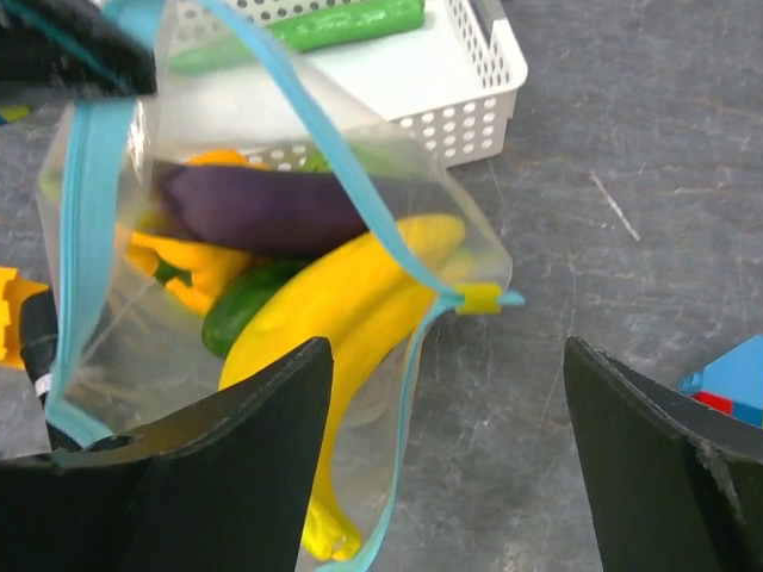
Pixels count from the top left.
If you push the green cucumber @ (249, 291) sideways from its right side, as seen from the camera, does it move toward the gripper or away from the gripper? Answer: away from the gripper
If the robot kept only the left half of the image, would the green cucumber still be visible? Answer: yes
